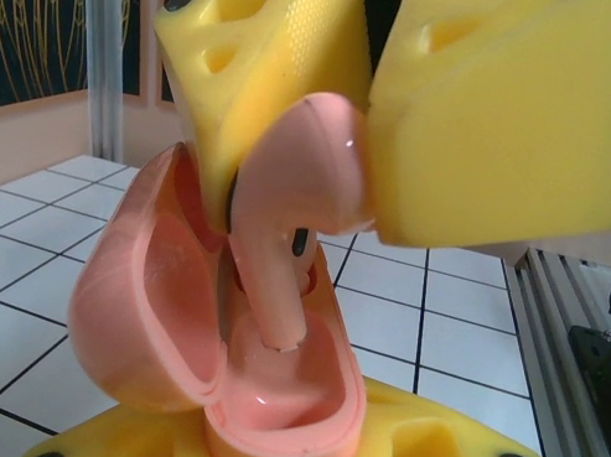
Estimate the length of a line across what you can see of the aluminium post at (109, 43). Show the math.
True span ≈ 5.7 cm
Opposite edges: (87, 43), (122, 43)
Apparent span = 122 - 87 = 35 px
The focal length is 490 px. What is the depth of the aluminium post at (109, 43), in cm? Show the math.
Depth = focal length · true span / apparent span = 490 · 5.7 / 35 = 79.8 cm
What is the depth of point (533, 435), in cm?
39.1
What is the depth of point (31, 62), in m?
0.71
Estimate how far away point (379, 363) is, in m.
0.45
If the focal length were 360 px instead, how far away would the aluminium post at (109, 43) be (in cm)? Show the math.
Depth = focal length · true span / apparent span = 360 · 5.7 / 35 = 58.6 cm
